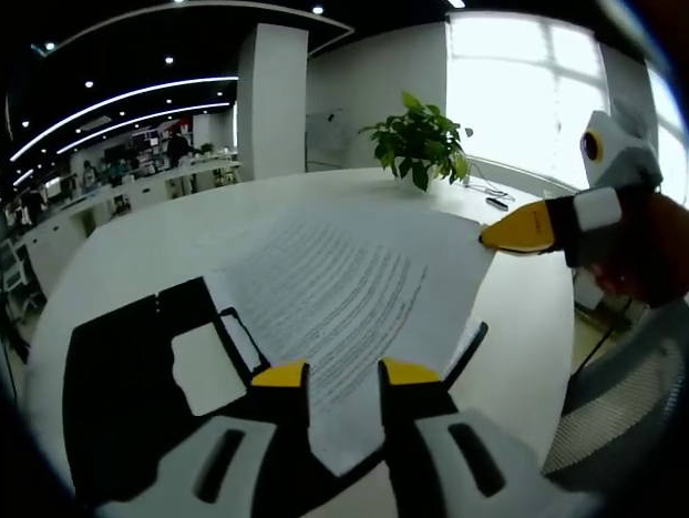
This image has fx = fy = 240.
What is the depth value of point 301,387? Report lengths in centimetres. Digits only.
8.3
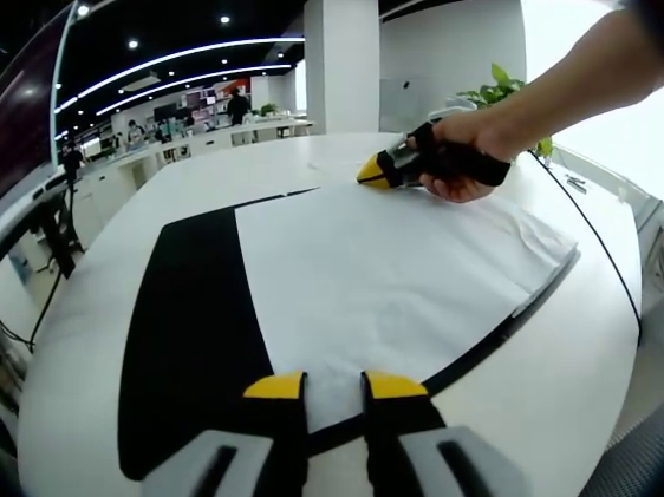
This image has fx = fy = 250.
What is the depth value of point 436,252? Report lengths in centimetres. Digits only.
20.4
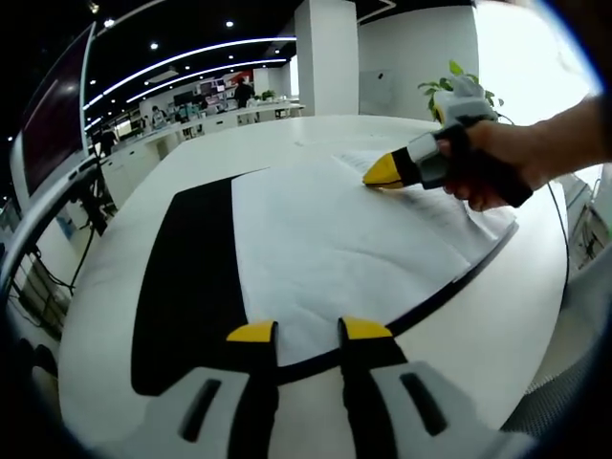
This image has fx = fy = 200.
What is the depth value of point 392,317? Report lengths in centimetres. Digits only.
11.8
